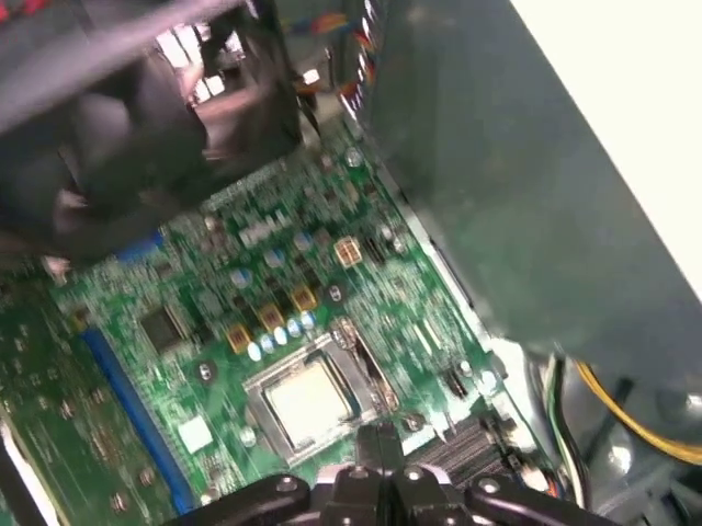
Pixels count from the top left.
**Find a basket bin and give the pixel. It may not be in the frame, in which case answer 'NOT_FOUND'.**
NOT_FOUND

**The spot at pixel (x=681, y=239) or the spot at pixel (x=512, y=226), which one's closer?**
the spot at pixel (x=681, y=239)

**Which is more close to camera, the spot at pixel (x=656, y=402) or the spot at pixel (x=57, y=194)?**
the spot at pixel (x=57, y=194)

